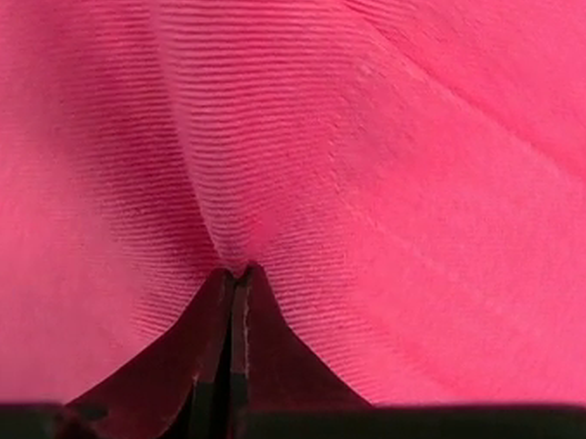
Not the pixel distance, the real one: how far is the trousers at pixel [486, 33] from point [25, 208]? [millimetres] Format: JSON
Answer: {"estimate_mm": 104}
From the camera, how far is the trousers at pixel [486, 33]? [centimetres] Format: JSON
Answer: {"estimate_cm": 13.2}
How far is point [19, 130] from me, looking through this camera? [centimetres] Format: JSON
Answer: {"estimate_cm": 14.4}
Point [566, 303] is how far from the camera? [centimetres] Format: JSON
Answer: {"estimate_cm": 15.4}
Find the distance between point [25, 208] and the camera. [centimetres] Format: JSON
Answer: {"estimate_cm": 14.9}
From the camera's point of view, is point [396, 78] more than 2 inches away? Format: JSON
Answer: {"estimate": true}
